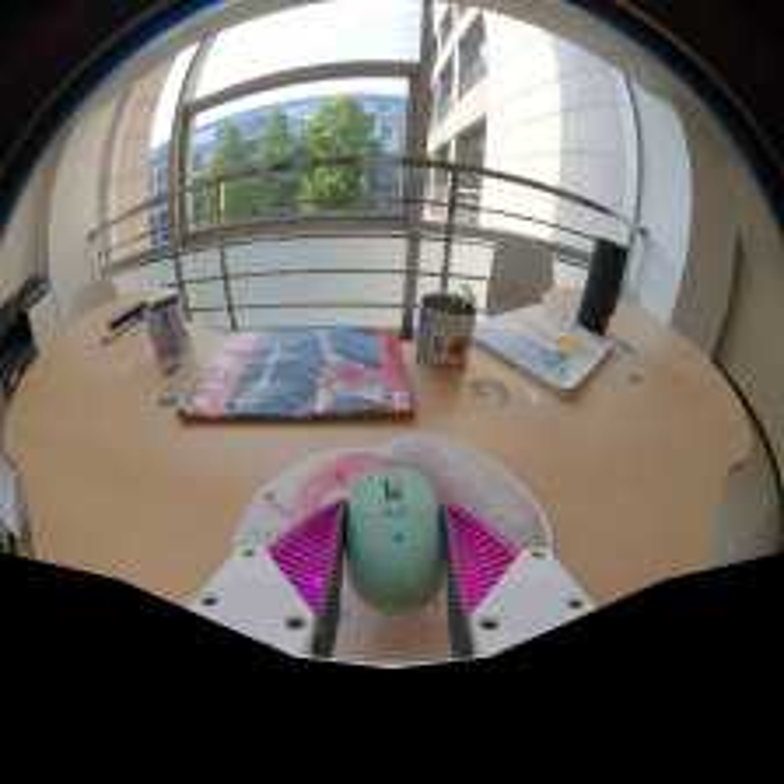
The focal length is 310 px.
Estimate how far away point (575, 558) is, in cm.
19.5
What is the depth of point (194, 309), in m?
1.739
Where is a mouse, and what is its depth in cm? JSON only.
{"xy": [397, 547], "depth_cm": 12.3}
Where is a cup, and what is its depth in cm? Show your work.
Position in the image: (446, 323)
Endpoints: (418, 330), (470, 336)
Size in pixels = √((470 - 418)² + (336 - 330)²) = 52 px
Physical size ≈ 6.5 cm
Distance from the camera = focal length · physical size / size in pixels = 310 · 6.5 / 52 = 38.8 cm
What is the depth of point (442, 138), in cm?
121.3
